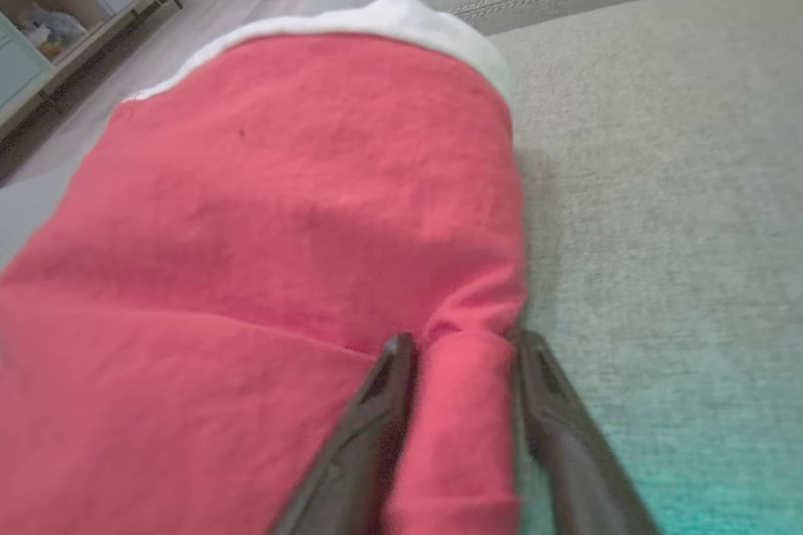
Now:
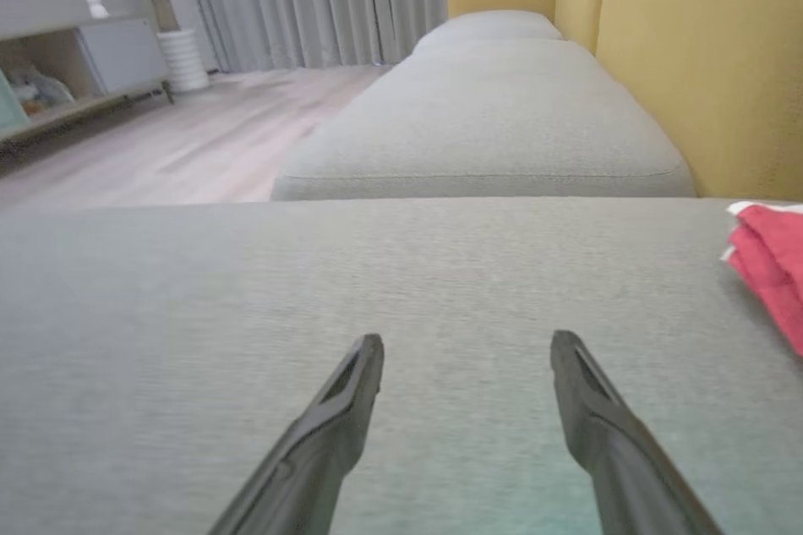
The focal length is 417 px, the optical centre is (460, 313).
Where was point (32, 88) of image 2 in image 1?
[43, 29]
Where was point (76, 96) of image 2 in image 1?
[87, 26]
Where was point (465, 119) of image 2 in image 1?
out of view
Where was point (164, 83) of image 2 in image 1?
out of view
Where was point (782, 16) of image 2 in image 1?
out of view
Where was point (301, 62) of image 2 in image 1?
out of view
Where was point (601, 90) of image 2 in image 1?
out of view
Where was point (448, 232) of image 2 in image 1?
[551, 81]
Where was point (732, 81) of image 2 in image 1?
out of view
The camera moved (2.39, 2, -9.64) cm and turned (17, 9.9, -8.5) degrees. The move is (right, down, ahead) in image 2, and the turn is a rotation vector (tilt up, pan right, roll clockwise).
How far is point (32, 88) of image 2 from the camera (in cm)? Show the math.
Match in image 1: (43, 29)
Lens distortion: too large to triangulate
Depth by eye ~ 185.0 cm
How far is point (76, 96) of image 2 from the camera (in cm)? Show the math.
Match in image 1: (87, 26)
Lens distortion: too large to triangulate
Depth by eye ~ 205.9 cm
